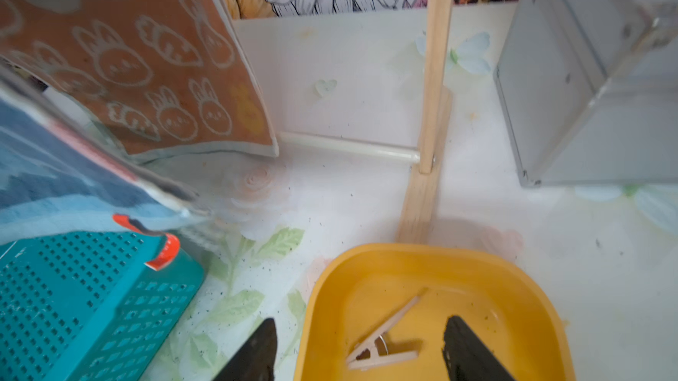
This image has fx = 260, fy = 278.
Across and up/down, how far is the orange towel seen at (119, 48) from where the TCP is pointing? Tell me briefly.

Approximately 247 mm left and 84 mm up.

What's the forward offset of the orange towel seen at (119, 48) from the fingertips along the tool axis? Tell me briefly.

Approximately 224 mm.

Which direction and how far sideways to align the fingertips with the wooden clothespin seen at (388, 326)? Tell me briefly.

It's 21 mm right.

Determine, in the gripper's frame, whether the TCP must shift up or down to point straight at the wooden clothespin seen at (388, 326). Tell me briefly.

Go down.

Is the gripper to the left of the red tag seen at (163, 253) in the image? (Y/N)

N

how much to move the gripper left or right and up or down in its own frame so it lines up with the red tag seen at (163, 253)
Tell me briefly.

Go 142 mm left and 37 mm down.

